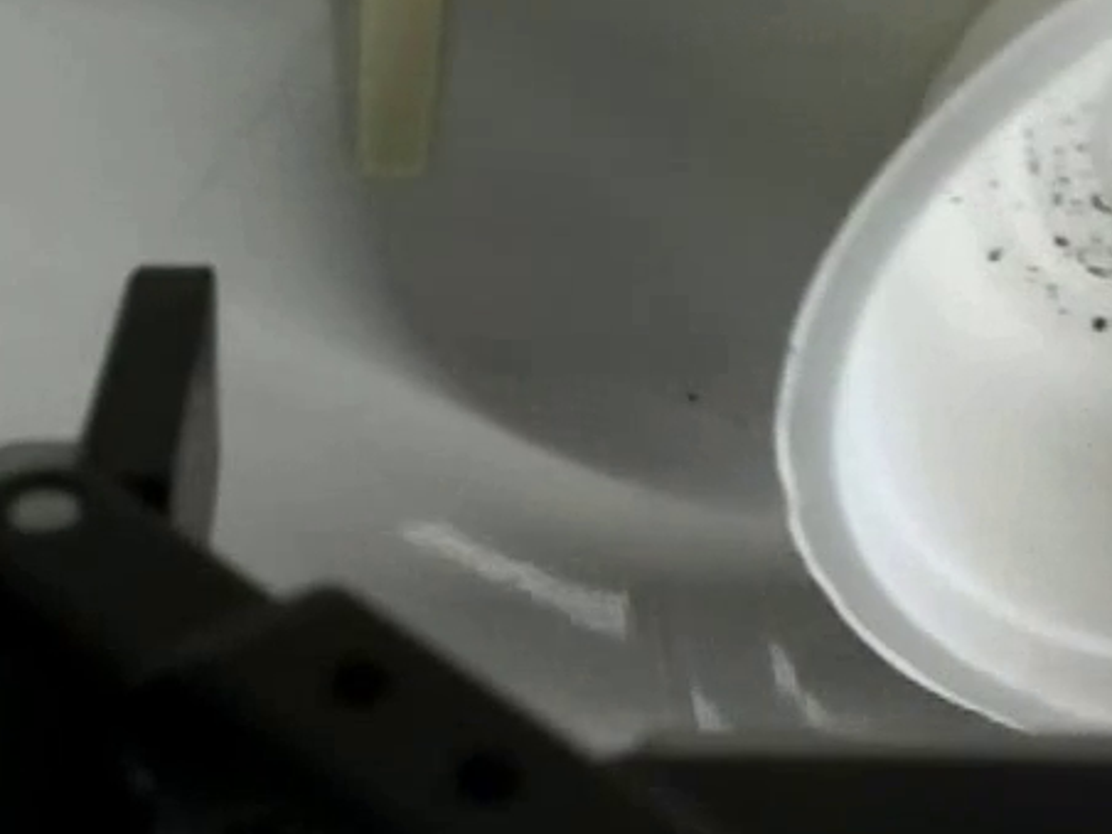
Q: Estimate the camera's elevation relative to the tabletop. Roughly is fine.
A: 8 inches
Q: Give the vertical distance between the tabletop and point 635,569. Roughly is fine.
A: 0 inches
